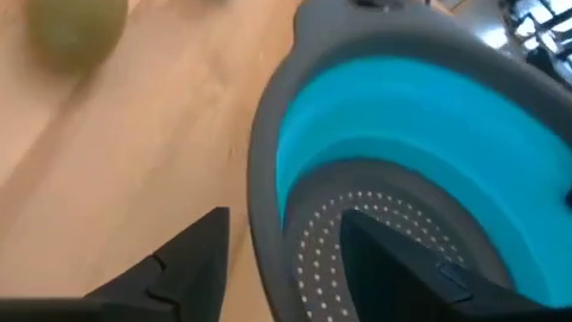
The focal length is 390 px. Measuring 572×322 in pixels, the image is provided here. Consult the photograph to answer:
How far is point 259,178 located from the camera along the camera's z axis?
10.7 centimetres

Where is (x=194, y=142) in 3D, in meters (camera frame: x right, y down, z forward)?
(-0.064, -0.013, 0.264)

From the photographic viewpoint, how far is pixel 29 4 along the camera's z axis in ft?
0.65

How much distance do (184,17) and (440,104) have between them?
7.97 inches

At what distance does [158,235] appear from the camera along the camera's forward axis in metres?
0.23

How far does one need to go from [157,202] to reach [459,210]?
0.17 meters

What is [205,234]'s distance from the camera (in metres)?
0.09

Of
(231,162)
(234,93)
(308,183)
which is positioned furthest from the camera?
(234,93)

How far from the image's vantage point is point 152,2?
11.02 inches

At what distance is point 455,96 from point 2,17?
0.820ft

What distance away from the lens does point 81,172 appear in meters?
0.21

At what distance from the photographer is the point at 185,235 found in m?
0.08

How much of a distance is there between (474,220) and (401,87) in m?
0.08

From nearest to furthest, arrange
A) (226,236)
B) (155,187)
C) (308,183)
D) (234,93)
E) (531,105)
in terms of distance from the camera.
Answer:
(226,236) < (308,183) < (531,105) < (155,187) < (234,93)

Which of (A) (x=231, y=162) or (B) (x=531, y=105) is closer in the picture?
(B) (x=531, y=105)

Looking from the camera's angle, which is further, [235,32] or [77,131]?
[235,32]

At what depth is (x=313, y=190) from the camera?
0.566 feet

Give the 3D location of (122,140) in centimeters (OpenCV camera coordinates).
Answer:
(-10.1, -1.3, 23.1)

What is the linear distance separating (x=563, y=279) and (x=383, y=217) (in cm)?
9.1

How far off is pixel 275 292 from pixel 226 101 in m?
0.22

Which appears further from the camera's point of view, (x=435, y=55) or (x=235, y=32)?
(x=235, y=32)

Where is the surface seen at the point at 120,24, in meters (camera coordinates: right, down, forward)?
(-0.095, -0.078, 0.214)

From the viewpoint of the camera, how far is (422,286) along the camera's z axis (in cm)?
6.7
